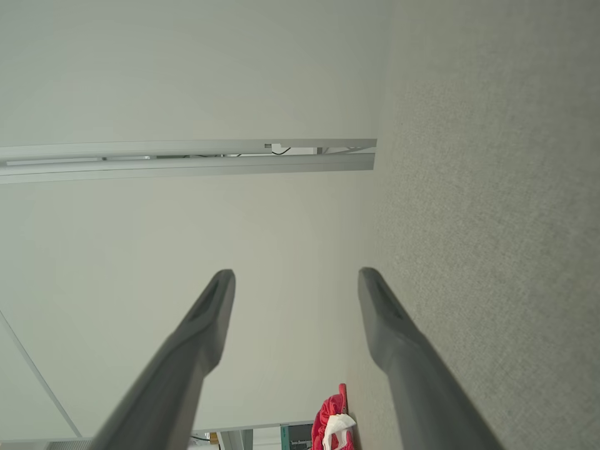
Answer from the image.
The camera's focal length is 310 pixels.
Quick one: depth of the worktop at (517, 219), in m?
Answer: 0.141 metres
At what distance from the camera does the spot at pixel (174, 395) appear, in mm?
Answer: 67 millimetres
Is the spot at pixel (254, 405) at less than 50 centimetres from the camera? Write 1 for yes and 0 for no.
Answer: 0
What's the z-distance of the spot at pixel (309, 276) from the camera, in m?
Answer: 0.807 metres
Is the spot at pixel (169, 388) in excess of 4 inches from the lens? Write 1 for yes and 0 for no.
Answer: 0
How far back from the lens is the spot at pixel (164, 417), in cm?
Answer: 6.2 centimetres
